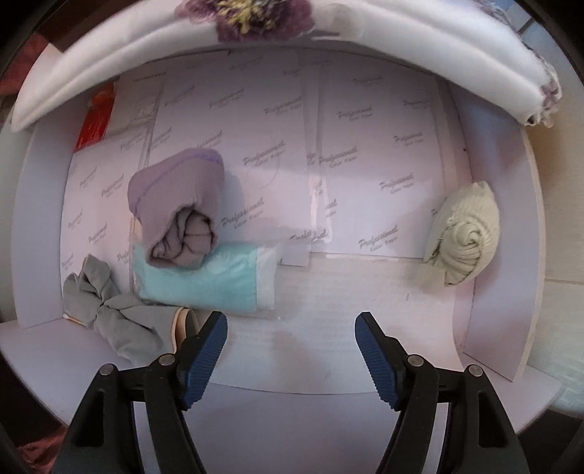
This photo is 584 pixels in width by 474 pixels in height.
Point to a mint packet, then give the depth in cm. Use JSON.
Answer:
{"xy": [208, 281], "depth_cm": 20.4}

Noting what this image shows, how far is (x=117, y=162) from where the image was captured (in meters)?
0.25

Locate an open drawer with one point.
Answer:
(489, 328)

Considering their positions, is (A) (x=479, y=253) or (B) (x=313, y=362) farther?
(B) (x=313, y=362)

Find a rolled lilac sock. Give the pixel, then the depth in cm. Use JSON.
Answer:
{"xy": [179, 208], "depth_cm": 15.1}

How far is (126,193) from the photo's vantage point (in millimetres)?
247

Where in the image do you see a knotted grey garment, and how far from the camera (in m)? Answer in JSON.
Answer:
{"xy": [110, 314], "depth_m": 0.197}

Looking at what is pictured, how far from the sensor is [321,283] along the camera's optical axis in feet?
0.80

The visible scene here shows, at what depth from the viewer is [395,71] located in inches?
9.66

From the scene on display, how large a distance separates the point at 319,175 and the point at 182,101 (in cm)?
23.2

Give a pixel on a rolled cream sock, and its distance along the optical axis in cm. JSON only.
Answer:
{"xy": [464, 237], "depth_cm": 14.6}

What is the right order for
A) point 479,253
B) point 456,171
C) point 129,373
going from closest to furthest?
point 129,373
point 479,253
point 456,171

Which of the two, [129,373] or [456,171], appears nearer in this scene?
[129,373]

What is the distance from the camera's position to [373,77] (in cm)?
24.5

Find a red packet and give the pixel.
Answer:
(93, 124)

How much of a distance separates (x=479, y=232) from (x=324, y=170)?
178mm

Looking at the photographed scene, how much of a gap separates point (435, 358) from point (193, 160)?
372mm

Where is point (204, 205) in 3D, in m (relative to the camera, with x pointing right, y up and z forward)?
(-0.065, 0.035, 0.164)

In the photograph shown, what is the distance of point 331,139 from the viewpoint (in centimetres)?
24.4

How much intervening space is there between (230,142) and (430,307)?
32.3cm

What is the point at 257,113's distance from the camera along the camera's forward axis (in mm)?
245

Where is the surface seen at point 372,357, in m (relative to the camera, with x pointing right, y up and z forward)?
(0.038, -0.048, 0.088)

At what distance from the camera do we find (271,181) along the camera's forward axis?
0.803ft
